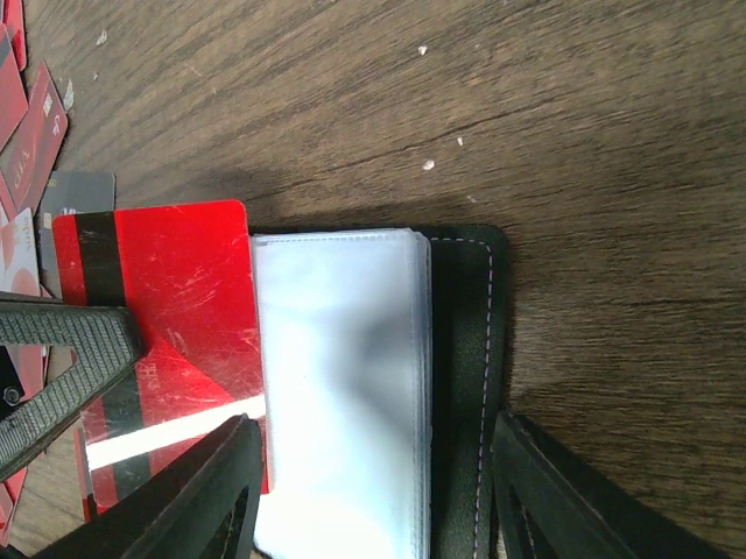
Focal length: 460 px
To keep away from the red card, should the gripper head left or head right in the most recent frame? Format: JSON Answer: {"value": "right"}
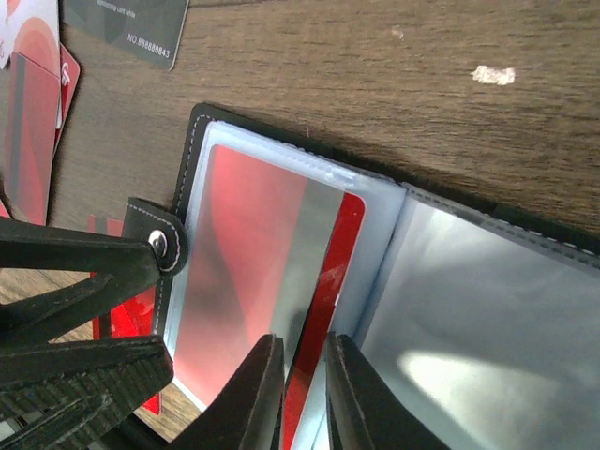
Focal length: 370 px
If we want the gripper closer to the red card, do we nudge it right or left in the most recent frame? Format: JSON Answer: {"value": "left"}
